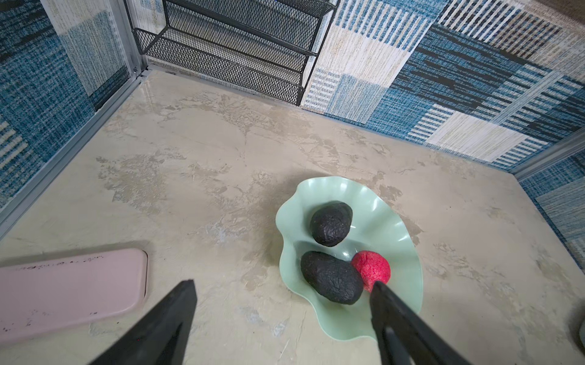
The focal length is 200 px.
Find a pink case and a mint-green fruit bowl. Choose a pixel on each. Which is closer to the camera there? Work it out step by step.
Pink case: at (55, 294), depth ~ 21.5 cm
Mint-green fruit bowl: at (378, 233), depth ~ 36.1 cm
Comparison: 21.5 < 36.1
Closer to the camera: pink case
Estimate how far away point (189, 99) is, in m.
0.47
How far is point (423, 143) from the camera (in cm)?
65.4
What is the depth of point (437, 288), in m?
0.37
